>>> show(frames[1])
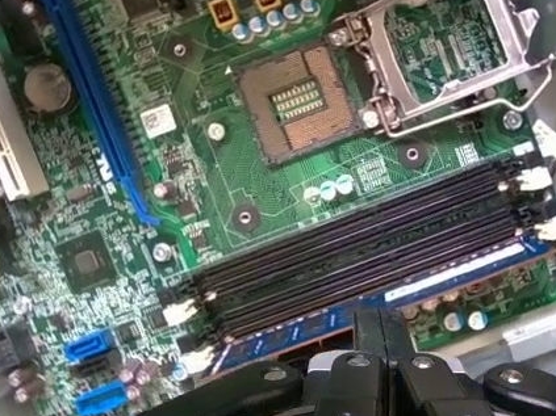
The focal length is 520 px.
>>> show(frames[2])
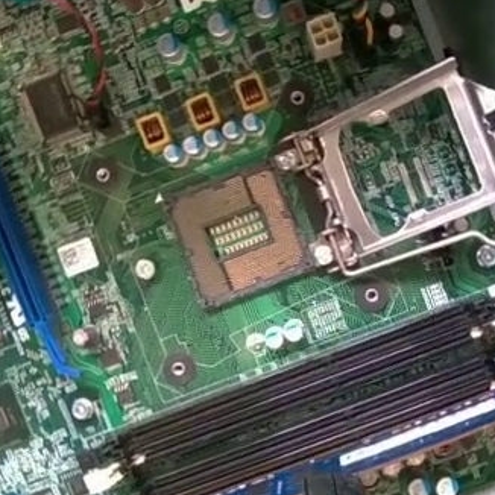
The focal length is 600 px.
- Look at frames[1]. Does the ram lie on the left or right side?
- Right.
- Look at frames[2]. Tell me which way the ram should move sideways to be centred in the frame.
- Left.
